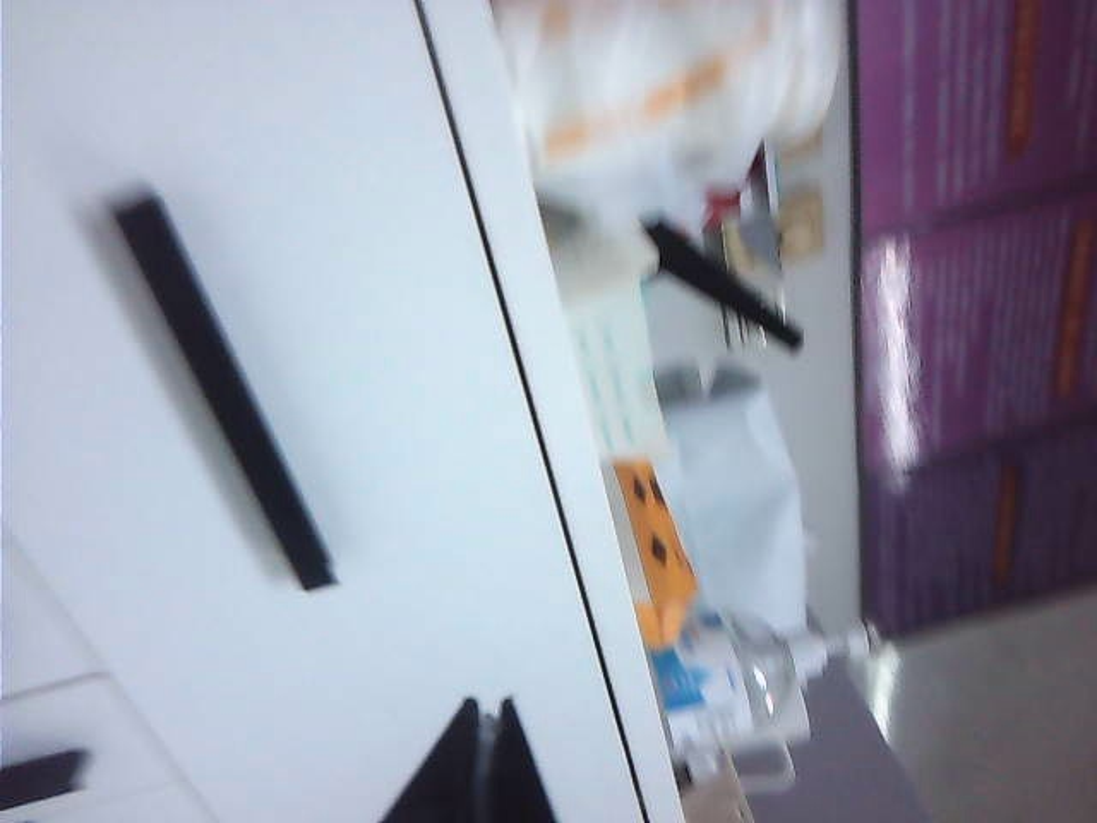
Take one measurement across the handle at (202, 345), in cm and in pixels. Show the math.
True span ≈ 14.6 cm
Edge pixels: (135, 203), (318, 587)
Span in pixels = √((318 − 135)² + (587 − 203)²) = 425 px
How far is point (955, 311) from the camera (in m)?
1.116
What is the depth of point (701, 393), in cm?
70.3
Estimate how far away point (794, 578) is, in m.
0.725
